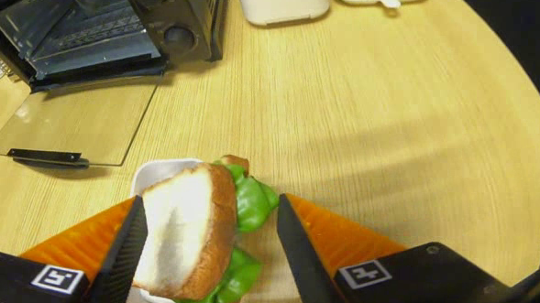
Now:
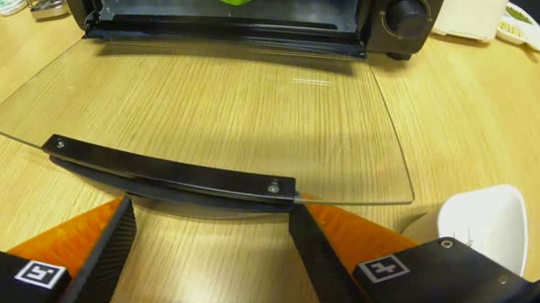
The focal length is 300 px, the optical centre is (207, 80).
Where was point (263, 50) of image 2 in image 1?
[119, 79]
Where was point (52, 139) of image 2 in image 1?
[10, 151]
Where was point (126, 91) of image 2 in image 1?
[57, 118]
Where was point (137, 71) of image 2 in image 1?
[61, 105]
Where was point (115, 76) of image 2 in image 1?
[53, 110]
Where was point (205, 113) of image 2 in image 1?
[87, 124]
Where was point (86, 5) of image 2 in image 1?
[26, 74]
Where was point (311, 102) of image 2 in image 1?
[138, 107]
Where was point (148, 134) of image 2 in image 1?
[64, 139]
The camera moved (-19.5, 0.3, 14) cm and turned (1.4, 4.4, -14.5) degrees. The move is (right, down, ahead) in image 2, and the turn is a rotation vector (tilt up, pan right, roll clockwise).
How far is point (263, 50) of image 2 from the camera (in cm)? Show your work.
Match in image 1: (119, 79)
Lens distortion: small
With the camera's turn undone = (119, 79) rotated by (-1.4, -4.4, 14.5) degrees = (96, 61)
Shift in x = 96 - 263 = -167 px
Pixels from centre = 96 - 207 = -111 px
Depth = (focal length · move right - pixels from centre · move ahead) / shift = (300 · (-19.5) - (-111) · 14) / (-167) = (-5850 - (-1554)) / (-167) = -4296 / (-167) = 25.7 cm
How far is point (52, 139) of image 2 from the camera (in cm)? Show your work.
Match in image 1: (10, 151)
Lens distortion: too large to triangulate
Estimated depth ≈ 14.1 cm
